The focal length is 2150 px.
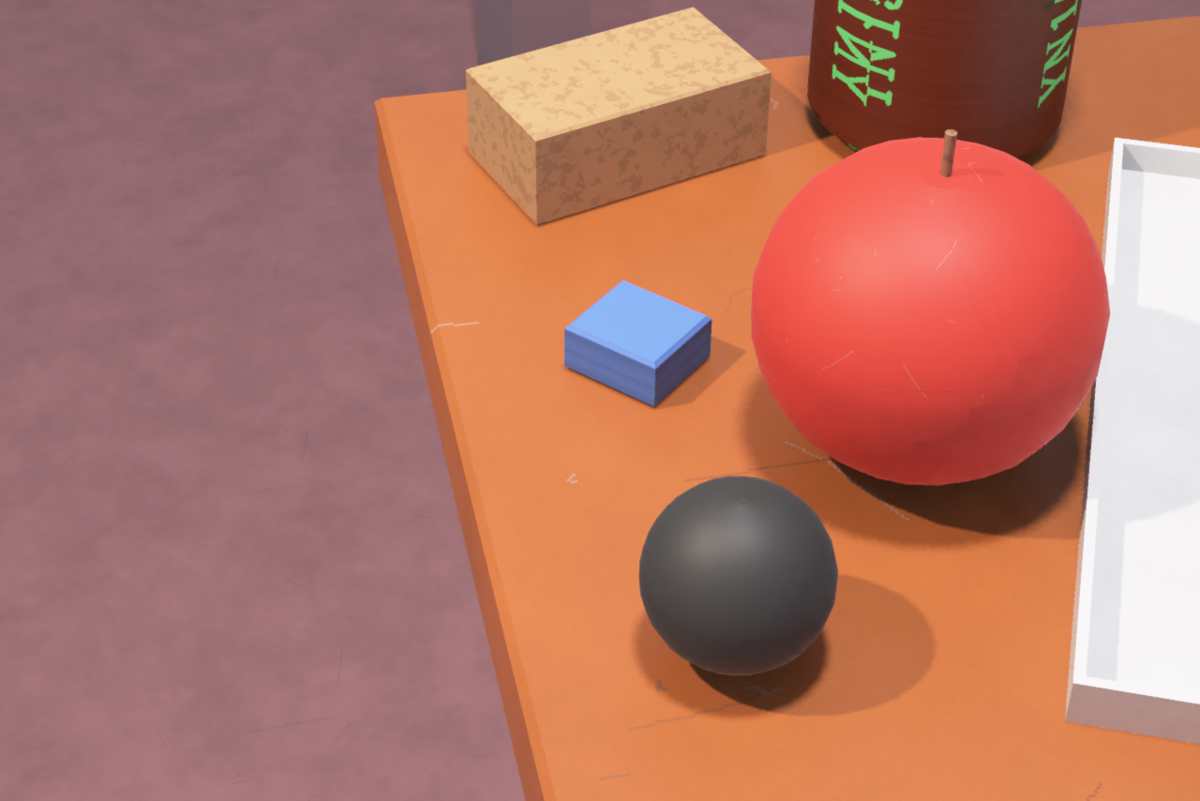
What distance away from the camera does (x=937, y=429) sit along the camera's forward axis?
0.445 metres

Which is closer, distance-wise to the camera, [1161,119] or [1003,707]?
[1003,707]

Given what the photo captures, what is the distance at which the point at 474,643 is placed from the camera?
174.3 cm

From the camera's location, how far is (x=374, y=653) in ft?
5.690

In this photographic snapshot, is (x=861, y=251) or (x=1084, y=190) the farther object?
(x=1084, y=190)

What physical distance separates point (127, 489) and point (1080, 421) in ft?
4.865

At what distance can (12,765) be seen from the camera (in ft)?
5.380

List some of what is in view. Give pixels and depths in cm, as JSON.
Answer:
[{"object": "block", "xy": [637, 342], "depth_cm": 50.1}, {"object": "box", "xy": [617, 113], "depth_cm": 55.2}]

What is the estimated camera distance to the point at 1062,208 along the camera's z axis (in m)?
0.454

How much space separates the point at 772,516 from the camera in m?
0.417

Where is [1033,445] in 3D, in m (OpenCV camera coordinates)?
(0.092, 0.009, 0.457)

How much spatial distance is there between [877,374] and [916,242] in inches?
1.11

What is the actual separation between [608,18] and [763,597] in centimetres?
217.9

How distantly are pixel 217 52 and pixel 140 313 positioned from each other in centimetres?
49.6

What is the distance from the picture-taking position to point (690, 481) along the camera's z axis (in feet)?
1.585

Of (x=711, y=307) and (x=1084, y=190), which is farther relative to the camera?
(x=1084, y=190)

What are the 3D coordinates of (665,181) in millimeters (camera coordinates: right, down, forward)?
(17, -58, 573)

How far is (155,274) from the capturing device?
2132mm
